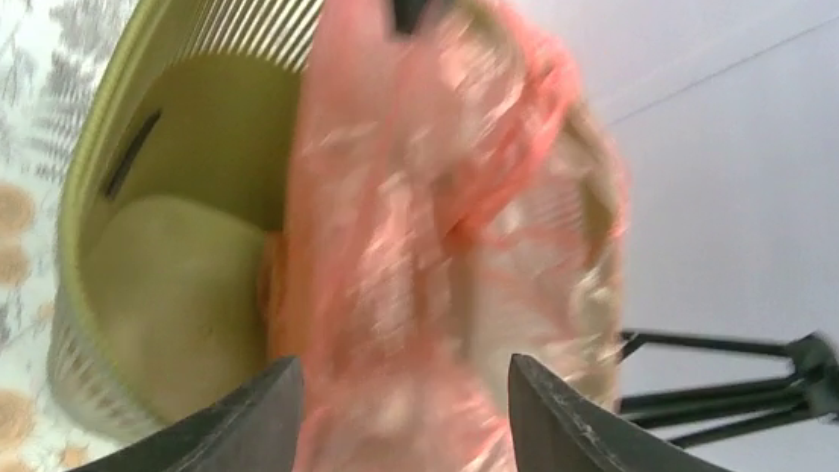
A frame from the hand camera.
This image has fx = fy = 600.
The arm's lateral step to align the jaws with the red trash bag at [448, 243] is two centimetres to the right.
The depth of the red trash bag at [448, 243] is thirty-three centimetres.
